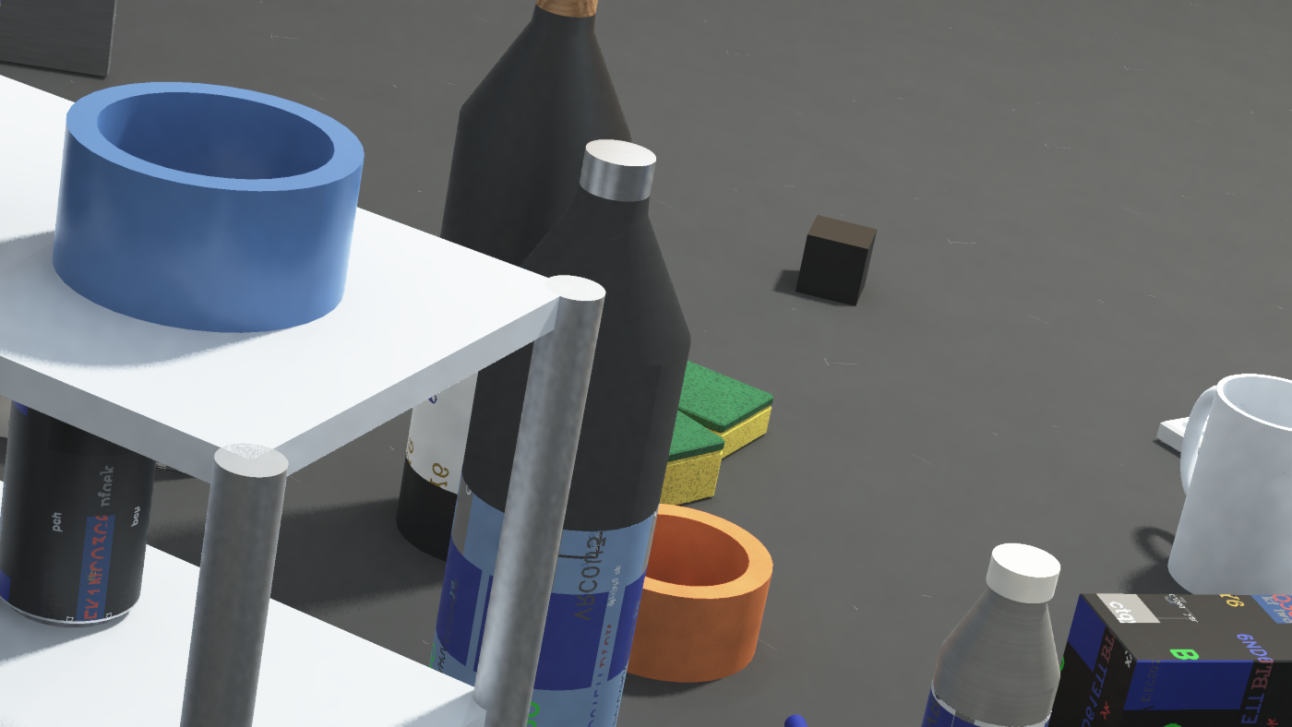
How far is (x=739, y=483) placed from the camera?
167.7 cm

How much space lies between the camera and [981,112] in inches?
94.62

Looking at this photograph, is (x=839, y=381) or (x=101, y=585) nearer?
(x=101, y=585)

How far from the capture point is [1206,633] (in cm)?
143.1

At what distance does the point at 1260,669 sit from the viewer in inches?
55.74

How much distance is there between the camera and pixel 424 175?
6.704 ft

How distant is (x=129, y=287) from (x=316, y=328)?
0.199ft

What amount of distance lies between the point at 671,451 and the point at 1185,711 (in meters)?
0.340

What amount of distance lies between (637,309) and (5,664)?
1.052 feet

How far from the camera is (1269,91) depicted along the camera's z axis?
260.7 centimetres

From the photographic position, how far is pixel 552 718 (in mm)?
1281

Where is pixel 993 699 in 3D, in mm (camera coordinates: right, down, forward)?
(150, 145, 1262)

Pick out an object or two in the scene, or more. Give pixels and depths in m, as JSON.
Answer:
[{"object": "mug", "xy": [1237, 491], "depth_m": 1.616}]

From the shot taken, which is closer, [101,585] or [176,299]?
[176,299]

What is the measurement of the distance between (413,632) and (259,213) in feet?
1.913

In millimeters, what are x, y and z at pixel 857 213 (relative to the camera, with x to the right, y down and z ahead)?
(154, -109, 2127)

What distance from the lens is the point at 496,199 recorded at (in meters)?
1.450

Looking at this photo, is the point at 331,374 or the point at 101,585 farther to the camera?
the point at 101,585
